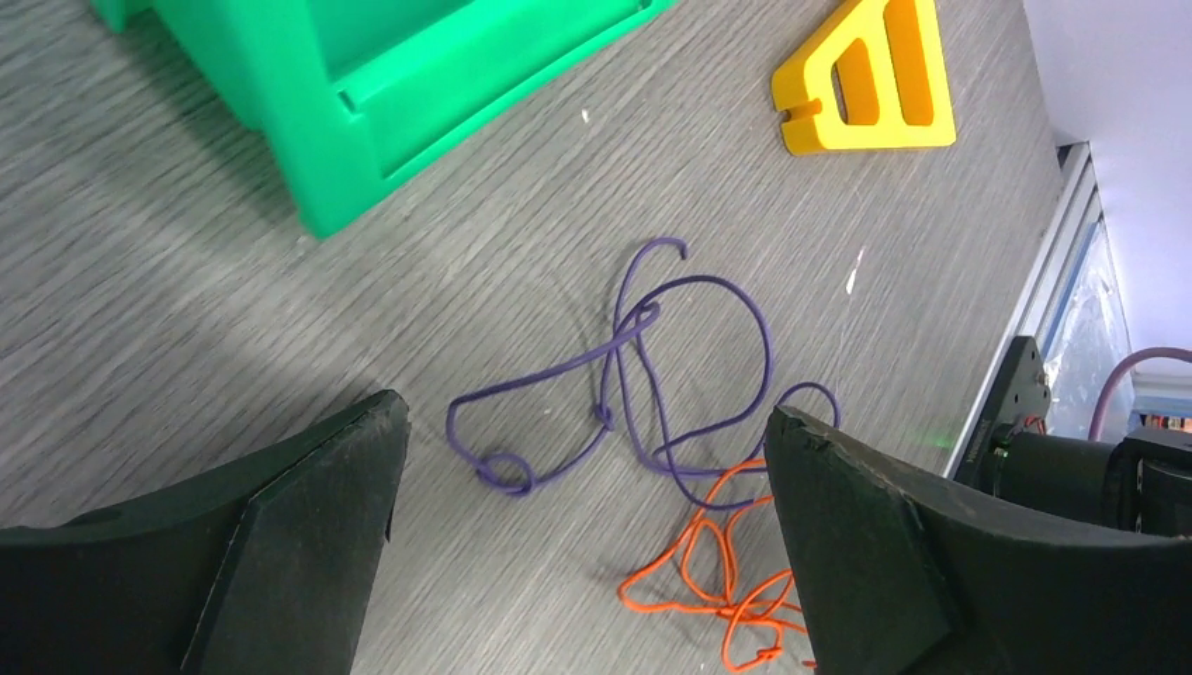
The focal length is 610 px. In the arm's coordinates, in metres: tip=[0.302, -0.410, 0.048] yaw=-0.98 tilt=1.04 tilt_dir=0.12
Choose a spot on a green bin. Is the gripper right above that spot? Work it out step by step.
Green bin: at (366, 80)
Where the gripper would land: (513, 402)
Error right in the image ≈ -0.056 m
Error up in the image ≈ 0.063 m
Image right, in the arm's axes = (cos(yaw), sin(yaw)) = (cos(-0.98), sin(-0.98)) = (0.557, -0.830)
Image up, in the arm's axes = (-sin(yaw), cos(yaw)) = (0.830, 0.557)
Move = error right × image right + error up × image up = -0.056 × (0.557, -0.830) + 0.063 × (0.830, 0.557) = (0.021, 0.082) m
New position = tip + move = (0.302, -0.410) + (0.021, 0.082) = (0.323, -0.328) m
Length of the move = √(0.021² + 0.082²) = 0.085 m
Lined up (within 0.02 m)? 0.085 ≥ 0.02, so no
